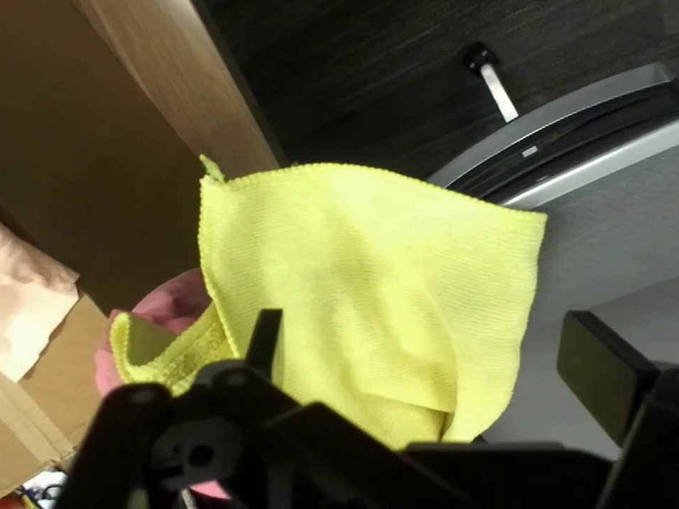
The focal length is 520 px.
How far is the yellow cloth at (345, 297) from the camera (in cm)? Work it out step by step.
True span ≈ 13.2 cm
Edge pixels: (201, 262), (520, 341)
Span in pixels = sqrt((520 - 201)^2 + (341 - 262)^2) = 329 px
Distance = focal length * true span / span in pixels = 520 * 13.2 / 329 = 20.9 cm
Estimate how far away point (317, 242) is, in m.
0.22
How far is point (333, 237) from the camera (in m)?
0.22
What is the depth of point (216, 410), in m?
0.11
